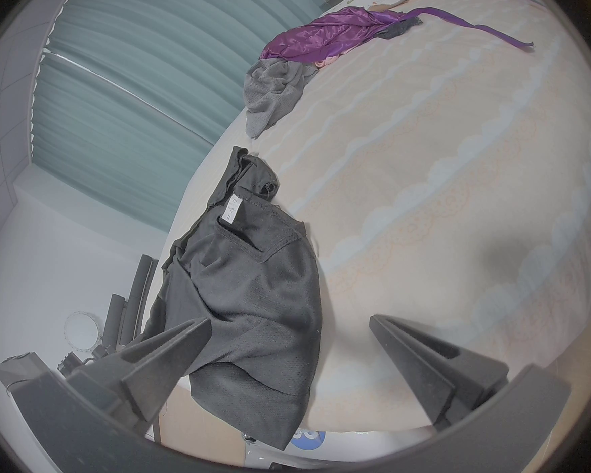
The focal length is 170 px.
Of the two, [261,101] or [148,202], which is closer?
[261,101]

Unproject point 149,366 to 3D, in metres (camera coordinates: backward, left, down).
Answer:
(-0.041, 0.052, 0.048)

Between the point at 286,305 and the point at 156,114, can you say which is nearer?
the point at 286,305

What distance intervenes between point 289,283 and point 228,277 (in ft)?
0.348

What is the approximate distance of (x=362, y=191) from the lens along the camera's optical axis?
129 mm

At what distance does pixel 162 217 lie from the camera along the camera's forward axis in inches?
80.05

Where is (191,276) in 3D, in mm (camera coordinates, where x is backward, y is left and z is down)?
(-294, 196, 76)

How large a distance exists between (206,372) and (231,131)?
96.2 cm

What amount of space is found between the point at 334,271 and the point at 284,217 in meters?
0.082

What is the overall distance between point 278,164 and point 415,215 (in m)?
0.200

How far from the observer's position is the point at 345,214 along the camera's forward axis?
0.133 m

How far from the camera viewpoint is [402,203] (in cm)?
10.3

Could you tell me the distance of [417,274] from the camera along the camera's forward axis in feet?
0.274

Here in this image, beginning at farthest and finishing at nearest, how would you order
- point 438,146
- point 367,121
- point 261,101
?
point 261,101
point 367,121
point 438,146

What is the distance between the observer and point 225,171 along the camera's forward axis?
1.130 ft

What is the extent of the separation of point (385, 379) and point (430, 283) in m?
0.057

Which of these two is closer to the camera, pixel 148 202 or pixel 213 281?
pixel 213 281

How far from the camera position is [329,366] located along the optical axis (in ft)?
0.313

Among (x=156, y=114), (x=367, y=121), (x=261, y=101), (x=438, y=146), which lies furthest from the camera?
(x=156, y=114)

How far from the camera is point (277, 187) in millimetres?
215

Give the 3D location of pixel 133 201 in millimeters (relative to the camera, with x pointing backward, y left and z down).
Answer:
(-1709, 2112, -452)

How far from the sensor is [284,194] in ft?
0.662

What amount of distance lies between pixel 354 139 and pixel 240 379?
24.6cm
